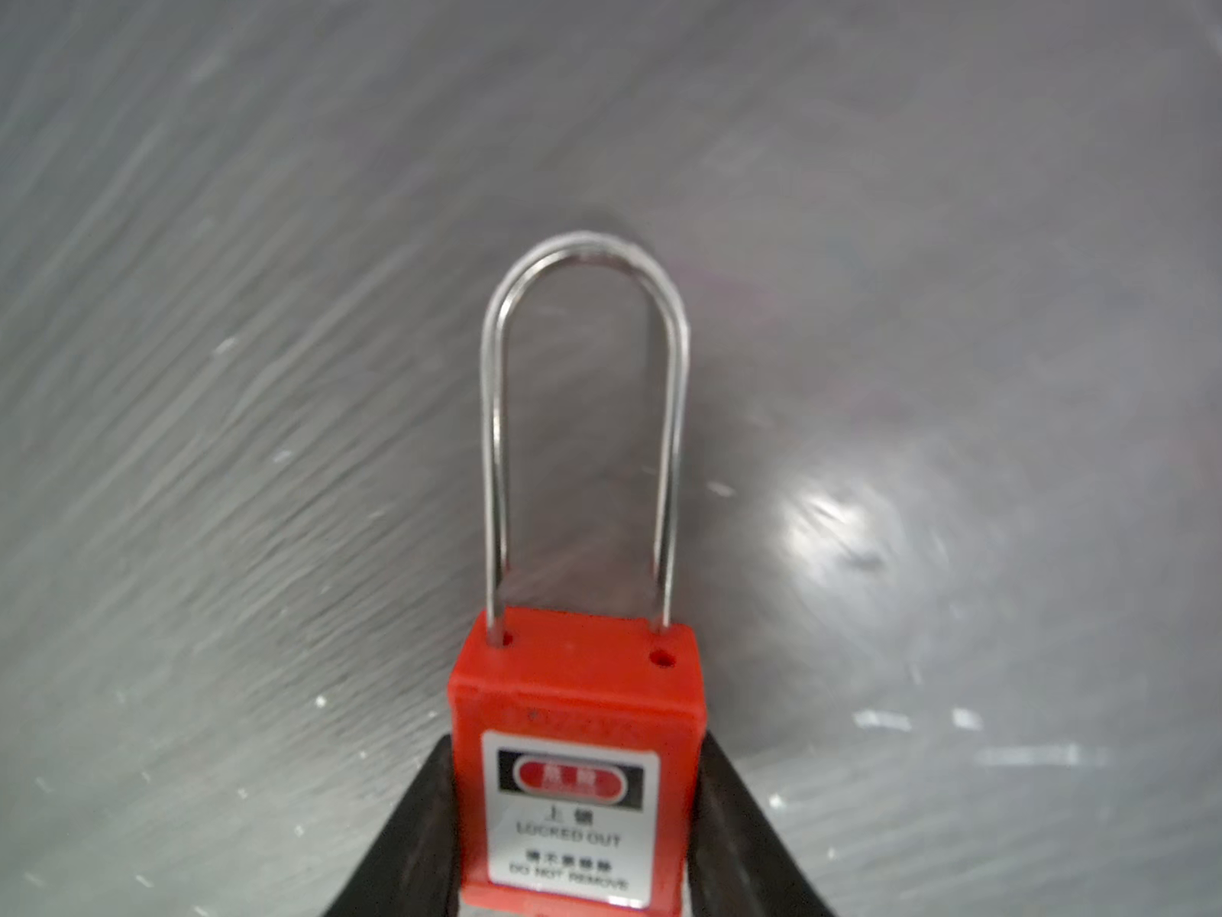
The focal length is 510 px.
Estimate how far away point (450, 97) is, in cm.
7.3
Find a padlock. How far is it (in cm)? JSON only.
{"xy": [578, 704], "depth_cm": 7.5}
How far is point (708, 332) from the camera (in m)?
0.08
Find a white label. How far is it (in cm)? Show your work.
Location: (568, 797)
Opposite edges: (486, 809), (655, 831)
Size in pixels = sqrt((655 - 486)^2 + (831 - 809)^2) = 170 px
Real size: about 2.6 cm
Depth = focal length * real size / size in pixels = 510 * 2.6 / 170 = 7.8 cm
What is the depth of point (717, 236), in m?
0.07
